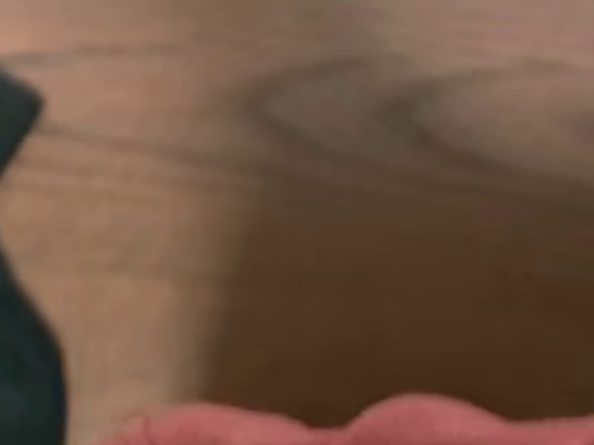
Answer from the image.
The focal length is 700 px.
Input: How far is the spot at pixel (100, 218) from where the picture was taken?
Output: 386 mm.
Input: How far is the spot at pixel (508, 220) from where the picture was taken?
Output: 399 mm.
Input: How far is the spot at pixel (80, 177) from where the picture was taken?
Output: 393 mm.
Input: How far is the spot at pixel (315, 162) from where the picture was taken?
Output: 404 mm.
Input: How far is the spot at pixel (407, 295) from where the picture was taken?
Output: 383 mm.
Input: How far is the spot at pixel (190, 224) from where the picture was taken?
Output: 388 mm.
